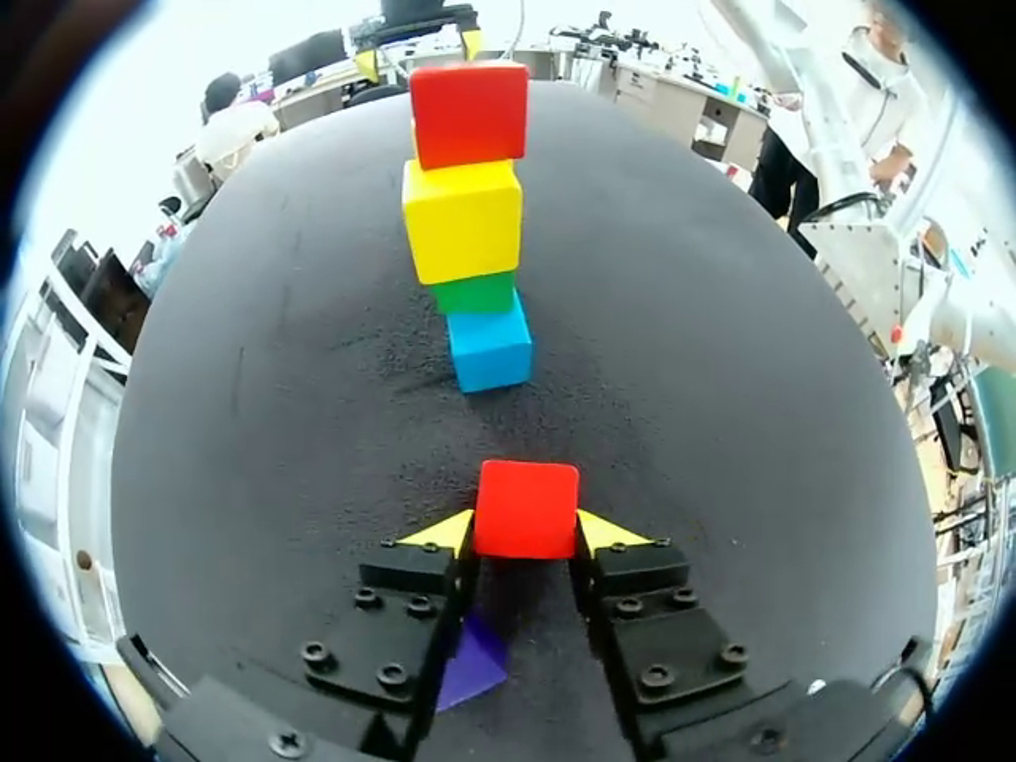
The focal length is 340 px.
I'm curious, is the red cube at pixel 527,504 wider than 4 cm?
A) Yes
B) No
B)
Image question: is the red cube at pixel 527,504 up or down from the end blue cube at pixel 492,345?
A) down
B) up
A)
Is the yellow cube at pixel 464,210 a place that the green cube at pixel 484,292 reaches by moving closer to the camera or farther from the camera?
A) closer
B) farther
A)
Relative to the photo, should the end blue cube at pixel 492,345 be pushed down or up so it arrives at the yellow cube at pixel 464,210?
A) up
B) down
A)
